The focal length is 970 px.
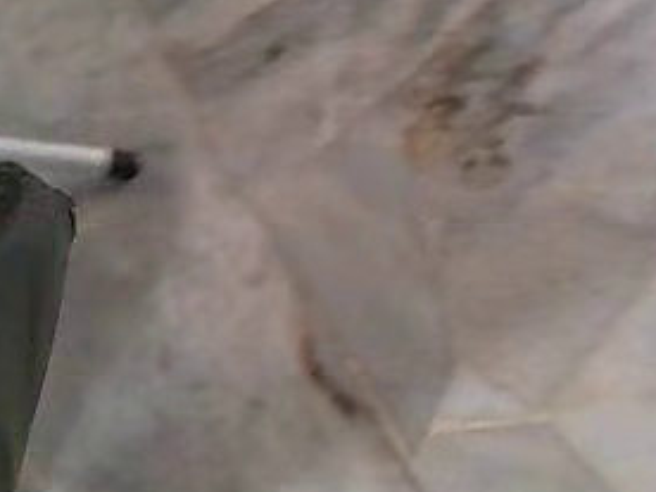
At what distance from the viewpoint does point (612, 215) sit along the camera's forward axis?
2.803 feet

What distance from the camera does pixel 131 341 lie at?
813 millimetres

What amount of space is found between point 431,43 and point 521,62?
90 millimetres

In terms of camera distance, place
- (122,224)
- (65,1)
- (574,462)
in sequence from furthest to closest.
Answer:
(65,1)
(122,224)
(574,462)

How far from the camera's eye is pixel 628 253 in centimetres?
83.7

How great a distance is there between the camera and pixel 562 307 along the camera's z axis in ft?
2.675

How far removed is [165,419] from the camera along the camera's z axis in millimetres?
781

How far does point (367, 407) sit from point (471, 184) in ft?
0.754

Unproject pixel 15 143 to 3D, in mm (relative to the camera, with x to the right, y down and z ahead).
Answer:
(-274, -90, 827)

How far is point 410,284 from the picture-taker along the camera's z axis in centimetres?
83.1

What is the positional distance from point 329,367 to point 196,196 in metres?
0.204

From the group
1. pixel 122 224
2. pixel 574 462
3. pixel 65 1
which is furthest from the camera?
pixel 65 1

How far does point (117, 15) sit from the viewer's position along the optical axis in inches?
38.74

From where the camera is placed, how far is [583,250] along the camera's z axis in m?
0.839

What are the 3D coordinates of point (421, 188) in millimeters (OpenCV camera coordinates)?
(84, -52, 874)

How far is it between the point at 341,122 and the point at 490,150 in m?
0.142

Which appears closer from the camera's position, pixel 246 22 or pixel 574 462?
pixel 574 462

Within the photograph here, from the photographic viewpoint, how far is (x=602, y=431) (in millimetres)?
763

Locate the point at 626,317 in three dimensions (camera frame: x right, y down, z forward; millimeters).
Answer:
(245, 58, 808)

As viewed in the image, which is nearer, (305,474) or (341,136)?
(305,474)

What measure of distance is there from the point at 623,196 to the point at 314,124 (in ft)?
0.942

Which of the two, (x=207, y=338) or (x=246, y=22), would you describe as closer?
(x=207, y=338)

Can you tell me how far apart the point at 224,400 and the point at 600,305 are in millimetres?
320
